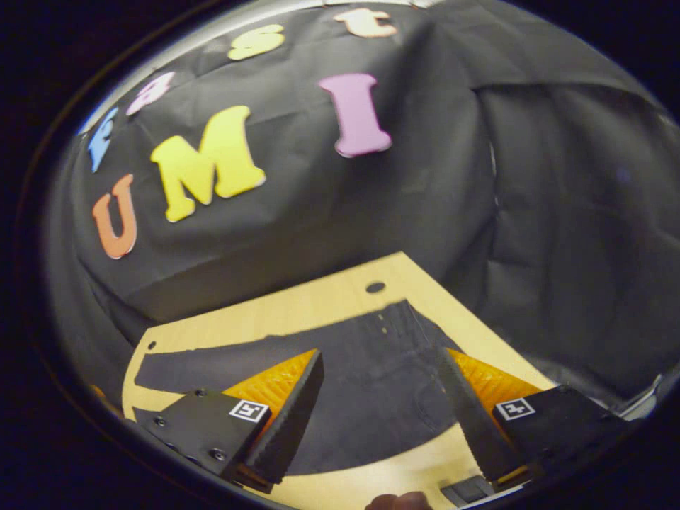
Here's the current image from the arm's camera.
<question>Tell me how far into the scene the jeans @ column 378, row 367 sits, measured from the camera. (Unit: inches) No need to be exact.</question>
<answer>about 14in</answer>
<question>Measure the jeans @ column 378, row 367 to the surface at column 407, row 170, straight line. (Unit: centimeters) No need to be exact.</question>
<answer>about 62cm</answer>
